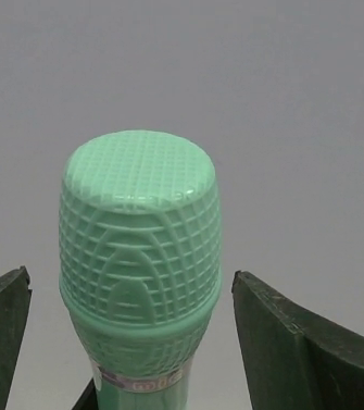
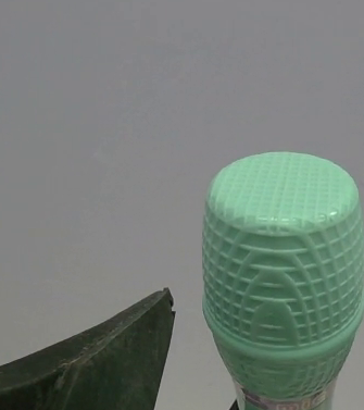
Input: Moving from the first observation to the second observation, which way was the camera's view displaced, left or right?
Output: left
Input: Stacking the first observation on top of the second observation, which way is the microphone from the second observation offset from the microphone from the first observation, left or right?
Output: right
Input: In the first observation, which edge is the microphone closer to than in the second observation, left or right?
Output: left
